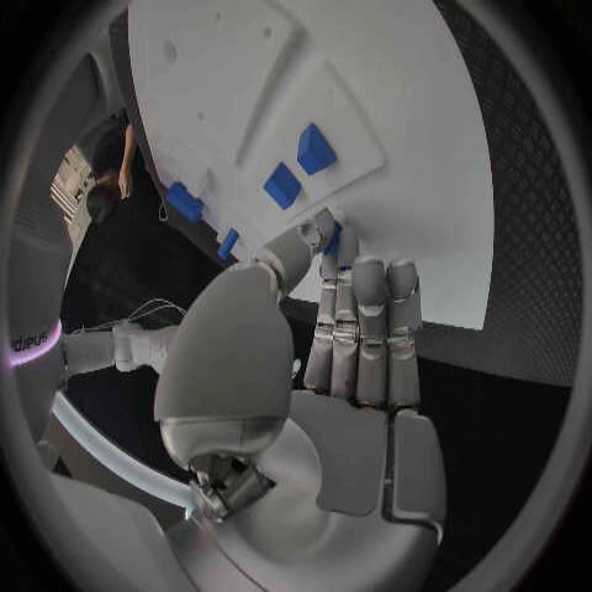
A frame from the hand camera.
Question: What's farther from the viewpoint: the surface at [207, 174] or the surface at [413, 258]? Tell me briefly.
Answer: The surface at [207, 174].

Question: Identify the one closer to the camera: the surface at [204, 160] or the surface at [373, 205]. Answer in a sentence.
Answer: I'd say the surface at [373, 205].

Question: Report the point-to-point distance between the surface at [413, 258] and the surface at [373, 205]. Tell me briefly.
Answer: 5.2 cm or so.

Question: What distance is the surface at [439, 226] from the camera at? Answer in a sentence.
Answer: It's about 8.2 cm away.

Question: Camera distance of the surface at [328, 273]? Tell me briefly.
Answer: 11.7 cm, roughly.

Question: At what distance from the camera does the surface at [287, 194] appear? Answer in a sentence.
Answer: It's 10.3 cm away.

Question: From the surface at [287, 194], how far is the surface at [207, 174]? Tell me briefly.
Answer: Roughly 12.8 cm.

